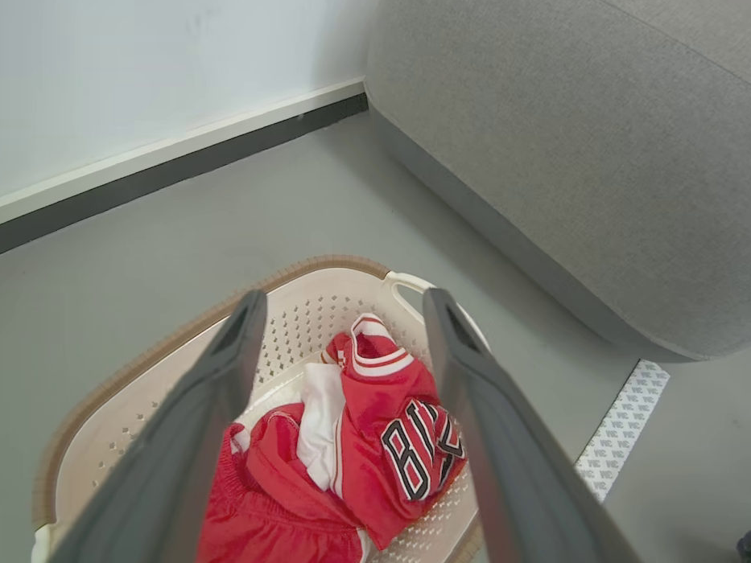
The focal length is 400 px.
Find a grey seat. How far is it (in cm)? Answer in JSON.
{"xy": [630, 145], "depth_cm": 33.1}
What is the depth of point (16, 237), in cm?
46.7
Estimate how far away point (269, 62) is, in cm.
54.7
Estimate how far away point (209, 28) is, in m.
0.455
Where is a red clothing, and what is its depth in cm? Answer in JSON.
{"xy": [388, 434], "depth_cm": 32.4}
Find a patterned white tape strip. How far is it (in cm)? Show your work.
Pixel: (623, 427)
Edges: (603, 418), (638, 437)
Apparent span = √((638 - 603)² + (437 - 418)²) = 40 px
True span ≈ 4.5 cm
Depth = focal length × true span / apparent span = 400 × 4.5 / 40 = 45.0 cm
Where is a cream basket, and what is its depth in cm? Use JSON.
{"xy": [325, 294], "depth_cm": 36.8}
